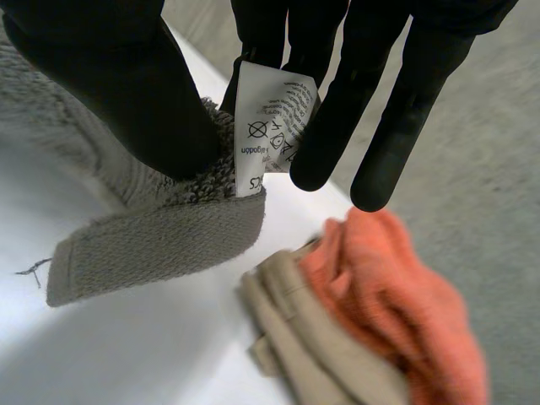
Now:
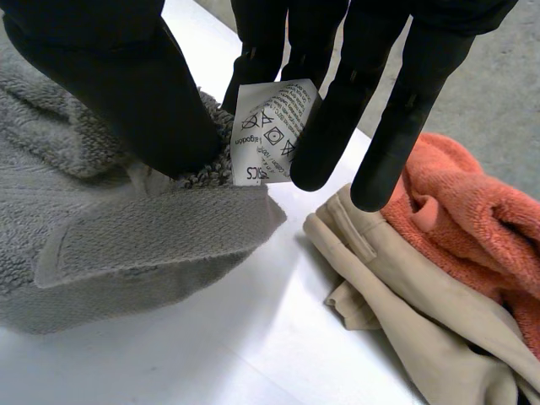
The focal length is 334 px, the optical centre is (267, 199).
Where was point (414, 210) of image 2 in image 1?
[333, 278]
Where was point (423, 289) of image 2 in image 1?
[327, 349]
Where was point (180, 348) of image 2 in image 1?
[108, 383]
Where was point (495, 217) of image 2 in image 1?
[384, 298]
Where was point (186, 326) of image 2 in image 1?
[117, 364]
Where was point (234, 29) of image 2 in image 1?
[224, 75]
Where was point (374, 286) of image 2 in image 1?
[288, 341]
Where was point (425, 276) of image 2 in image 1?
[331, 338]
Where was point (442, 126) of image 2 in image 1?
[402, 185]
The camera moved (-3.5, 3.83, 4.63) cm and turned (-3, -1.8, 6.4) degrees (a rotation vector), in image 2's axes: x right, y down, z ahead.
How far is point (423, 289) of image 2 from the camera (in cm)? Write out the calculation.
Match in image 1: (327, 349)
Lens distortion: small
With the camera's turn undone = (327, 349) rotated by (3, 1.8, -6.4) degrees = (352, 321)
Parallax in x = 352 - 423 = -71 px
Pixels from centre = 352 - 267 = 85 px
Depth = (focal length * move right - pixels from centre * move ahead) / parallax = (334 * (-3.5) - 85 * 4.63) / (-71) = (-1169 - 393.55) / (-71) = -1562.55 / (-71) = 22.0 cm
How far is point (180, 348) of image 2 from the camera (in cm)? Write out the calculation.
Match in image 1: (108, 383)
Lens distortion: small
With the camera's turn undone = (108, 383) rotated by (3, 1.8, -6.4) degrees = (144, 374)
Parallax in x = 144 - 180 = -36 px
Pixels from centre = 144 - 267 = -123 px
Depth = (focal length * move right - pixels from centre * move ahead) / parallax = (334 * (-3.5) - (-123) * 4.63) / (-36) = (-1169 - (-569.49)) / (-36) = -599.51 / (-36) = 16.7 cm
